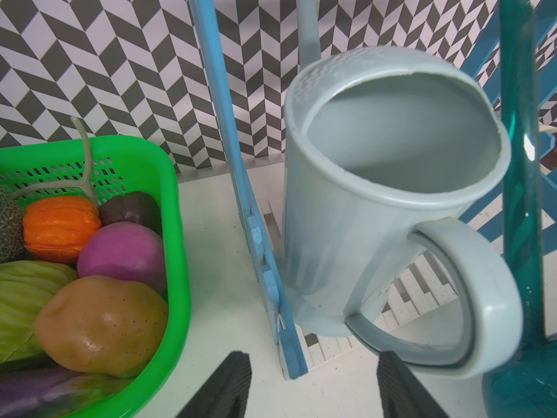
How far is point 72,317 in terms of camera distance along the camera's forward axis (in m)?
0.18

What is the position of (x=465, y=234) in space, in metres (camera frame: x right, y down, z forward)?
(0.069, 0.009, 0.082)

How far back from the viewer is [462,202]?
0.08 meters

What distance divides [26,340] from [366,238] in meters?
0.25

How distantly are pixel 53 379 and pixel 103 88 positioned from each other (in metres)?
0.27

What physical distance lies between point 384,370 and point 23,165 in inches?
14.39

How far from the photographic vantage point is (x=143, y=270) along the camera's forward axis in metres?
0.24

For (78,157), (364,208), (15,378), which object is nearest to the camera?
(364,208)

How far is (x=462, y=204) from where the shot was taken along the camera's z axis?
0.08m

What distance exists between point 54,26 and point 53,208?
6.33 inches

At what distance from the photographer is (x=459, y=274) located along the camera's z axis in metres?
0.08

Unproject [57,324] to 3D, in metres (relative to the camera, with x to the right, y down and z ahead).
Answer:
(-0.159, 0.078, 0.176)

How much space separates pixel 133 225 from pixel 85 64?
0.17m

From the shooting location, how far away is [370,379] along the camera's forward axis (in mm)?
244

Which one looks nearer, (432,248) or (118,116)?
(432,248)

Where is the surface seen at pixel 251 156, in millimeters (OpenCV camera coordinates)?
(-47, -87, 431)

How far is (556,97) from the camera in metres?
0.52

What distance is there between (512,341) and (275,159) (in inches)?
15.24

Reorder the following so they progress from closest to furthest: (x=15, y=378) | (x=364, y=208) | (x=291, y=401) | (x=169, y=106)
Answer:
(x=364, y=208)
(x=15, y=378)
(x=291, y=401)
(x=169, y=106)

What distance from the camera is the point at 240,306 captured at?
0.28m

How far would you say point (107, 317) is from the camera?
0.602ft

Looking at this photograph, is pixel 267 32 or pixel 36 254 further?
pixel 267 32
